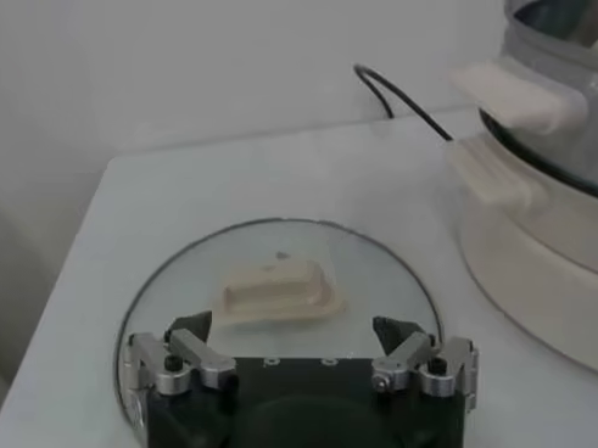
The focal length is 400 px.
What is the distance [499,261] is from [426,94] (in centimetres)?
37.9

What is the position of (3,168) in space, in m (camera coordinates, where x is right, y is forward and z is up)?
(-0.443, 0.567, 0.083)

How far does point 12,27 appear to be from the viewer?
466 millimetres

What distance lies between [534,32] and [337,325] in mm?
257

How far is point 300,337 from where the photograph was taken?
342 millimetres

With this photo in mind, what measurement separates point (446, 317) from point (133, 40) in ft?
1.61

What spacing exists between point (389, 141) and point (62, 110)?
0.46 m

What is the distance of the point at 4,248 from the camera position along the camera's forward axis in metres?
0.65

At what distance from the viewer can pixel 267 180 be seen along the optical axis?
523 millimetres

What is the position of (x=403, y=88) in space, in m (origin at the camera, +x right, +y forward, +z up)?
(0.160, 0.626, 0.208)

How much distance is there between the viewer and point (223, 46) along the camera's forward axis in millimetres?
531

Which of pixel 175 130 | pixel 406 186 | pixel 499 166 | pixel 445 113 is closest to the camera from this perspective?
pixel 499 166

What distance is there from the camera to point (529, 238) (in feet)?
1.02

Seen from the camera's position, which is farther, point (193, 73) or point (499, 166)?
point (193, 73)

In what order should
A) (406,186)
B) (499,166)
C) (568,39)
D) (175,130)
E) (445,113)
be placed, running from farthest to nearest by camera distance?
(445,113) → (175,130) → (406,186) → (568,39) → (499,166)

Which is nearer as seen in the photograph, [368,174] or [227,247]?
[227,247]

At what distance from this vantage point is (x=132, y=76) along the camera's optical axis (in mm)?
529

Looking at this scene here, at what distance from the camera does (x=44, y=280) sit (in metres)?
0.70

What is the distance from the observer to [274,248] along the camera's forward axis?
42.3 centimetres

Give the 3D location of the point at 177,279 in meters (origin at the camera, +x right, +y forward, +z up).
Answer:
(-0.124, 0.398, -0.056)

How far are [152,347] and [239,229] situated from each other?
0.29 meters

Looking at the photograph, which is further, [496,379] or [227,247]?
[227,247]

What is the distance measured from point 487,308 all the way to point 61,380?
0.38 metres
